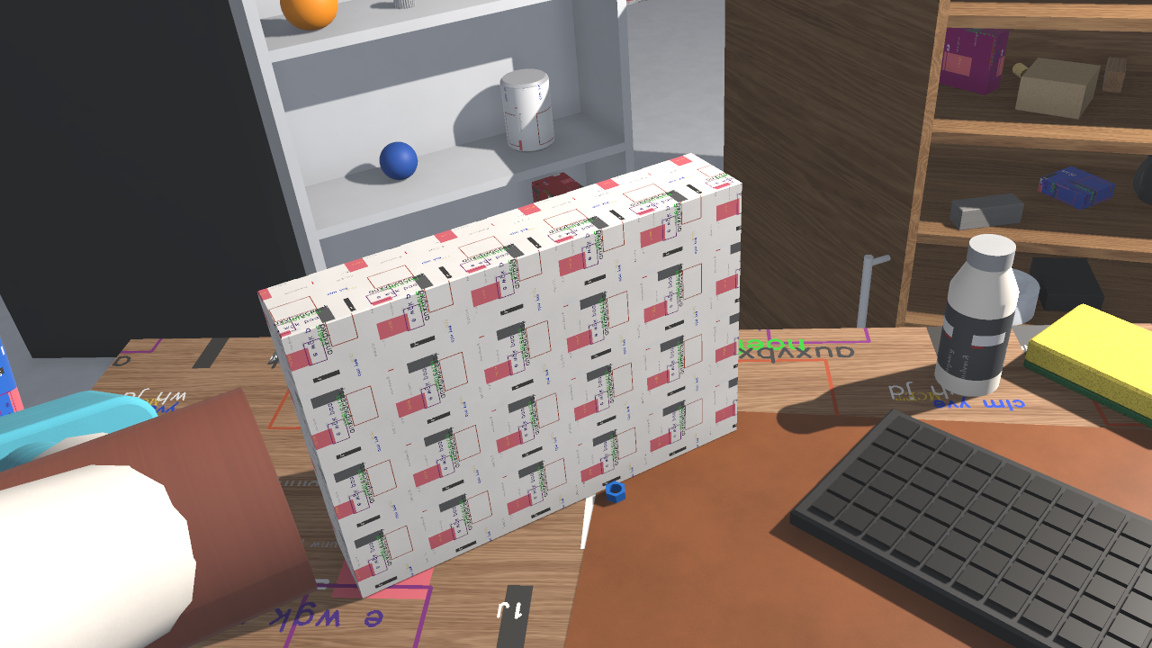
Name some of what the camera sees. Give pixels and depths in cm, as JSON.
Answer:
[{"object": "box", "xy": [514, 363], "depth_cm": 55.9}, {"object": "bottle", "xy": [978, 318], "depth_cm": 66.3}]

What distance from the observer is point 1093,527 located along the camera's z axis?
569mm

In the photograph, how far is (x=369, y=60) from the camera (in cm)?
139.1

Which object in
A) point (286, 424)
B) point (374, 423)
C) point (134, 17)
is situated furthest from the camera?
point (134, 17)

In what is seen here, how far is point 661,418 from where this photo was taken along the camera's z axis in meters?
0.645

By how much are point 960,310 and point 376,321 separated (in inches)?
16.26

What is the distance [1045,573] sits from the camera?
54.8 centimetres

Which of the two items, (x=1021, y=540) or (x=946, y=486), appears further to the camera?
(x=946, y=486)

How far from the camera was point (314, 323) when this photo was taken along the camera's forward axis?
0.486 m

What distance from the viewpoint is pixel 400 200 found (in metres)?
1.376

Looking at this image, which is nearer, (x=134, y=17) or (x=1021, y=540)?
(x=1021, y=540)

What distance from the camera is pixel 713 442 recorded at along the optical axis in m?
0.682

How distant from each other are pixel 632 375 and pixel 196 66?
132.4cm

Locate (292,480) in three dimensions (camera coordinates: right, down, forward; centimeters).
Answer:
(-20.5, 11.3, 68.6)

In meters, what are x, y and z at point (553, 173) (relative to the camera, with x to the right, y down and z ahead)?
(-0.038, -0.259, 1.628)

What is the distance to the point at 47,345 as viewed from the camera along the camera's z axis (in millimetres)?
2029

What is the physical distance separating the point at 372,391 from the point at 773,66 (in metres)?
0.957

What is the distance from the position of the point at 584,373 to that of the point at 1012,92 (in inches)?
47.30
